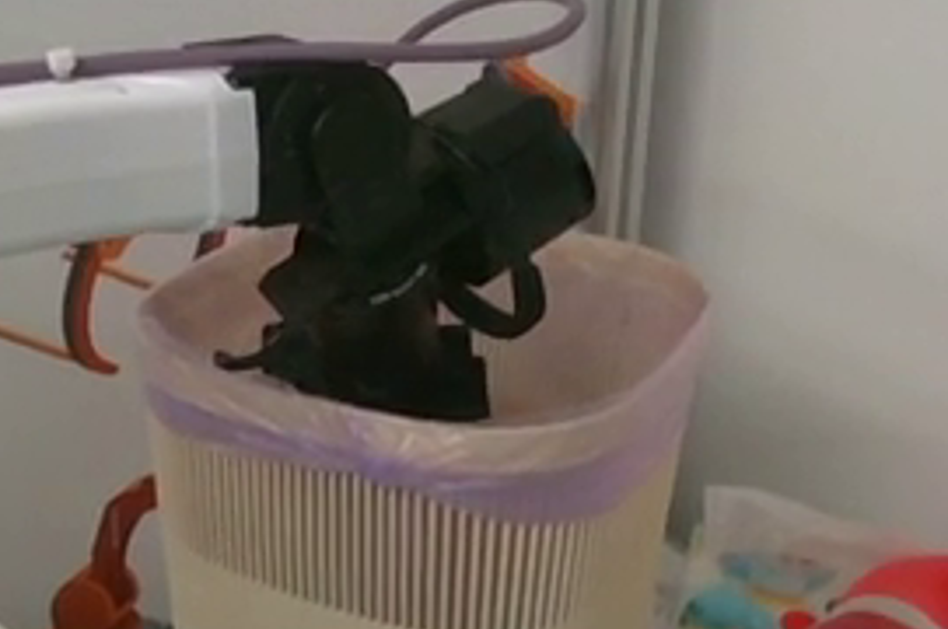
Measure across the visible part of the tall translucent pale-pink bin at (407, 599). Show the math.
True span: about 22.2 cm
Edge pixels: (173, 601), (652, 601)
Apparent span = 652 - 173 = 479 px
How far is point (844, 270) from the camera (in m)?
0.899
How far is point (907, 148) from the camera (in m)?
0.843
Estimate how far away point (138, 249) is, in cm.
85.8
